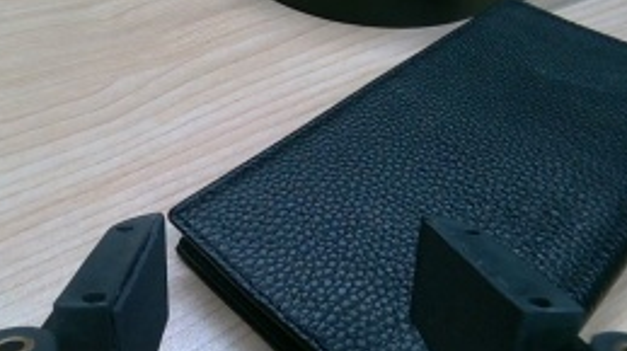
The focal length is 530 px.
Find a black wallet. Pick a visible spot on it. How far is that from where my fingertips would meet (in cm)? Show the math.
Where the fingertips would meet: pixel (290, 255), depth ≈ 11.2 cm
Black wallet: pixel (531, 134), depth ≈ 17.5 cm
Ahead = object depth − fingertip depth = 17.5 − 11.2 = 6.3 cm
Right of the fingertips ≈ 8.7 cm
Down from the fingertips ≈ -3.7 cm
Distance = √(ahead² + right² + down²) = √(6.3² + 8.7² + (-3.7)²) = 11.4 cm
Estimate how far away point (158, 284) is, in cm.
9.6
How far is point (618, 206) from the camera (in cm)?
15.5
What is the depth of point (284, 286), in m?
0.136
